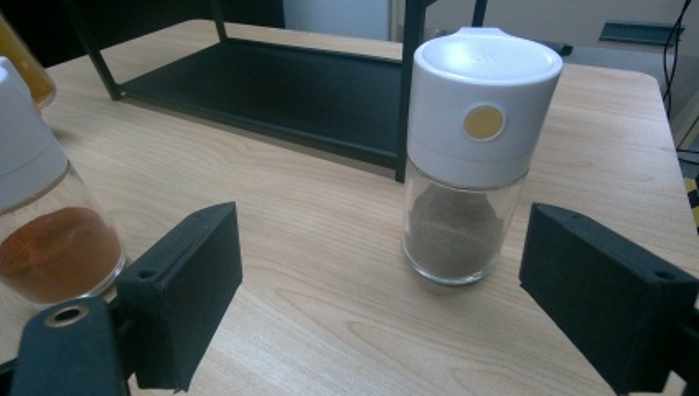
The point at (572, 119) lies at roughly 0.388 m from the camera.
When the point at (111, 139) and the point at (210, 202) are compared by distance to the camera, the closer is the point at (210, 202).
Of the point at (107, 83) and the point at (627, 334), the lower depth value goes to the point at (627, 334).
